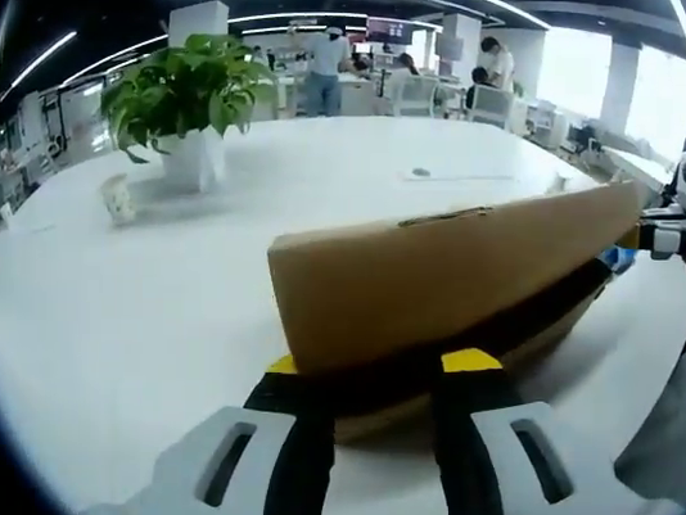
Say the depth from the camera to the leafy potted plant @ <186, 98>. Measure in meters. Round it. 0.34
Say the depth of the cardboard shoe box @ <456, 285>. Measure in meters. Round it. 0.09
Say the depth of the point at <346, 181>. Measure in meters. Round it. 0.51
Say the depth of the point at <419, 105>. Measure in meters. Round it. 2.62
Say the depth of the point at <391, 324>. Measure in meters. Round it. 0.09
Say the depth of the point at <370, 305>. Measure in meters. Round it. 0.08
